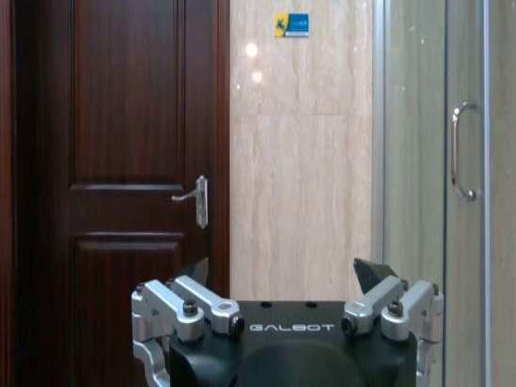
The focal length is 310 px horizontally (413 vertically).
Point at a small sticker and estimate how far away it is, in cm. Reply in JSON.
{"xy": [291, 24], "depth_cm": 108.1}
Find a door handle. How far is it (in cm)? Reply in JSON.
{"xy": [199, 193], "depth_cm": 115.2}
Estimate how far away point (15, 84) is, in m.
1.05
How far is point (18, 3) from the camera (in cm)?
106.5
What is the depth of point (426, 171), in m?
0.81
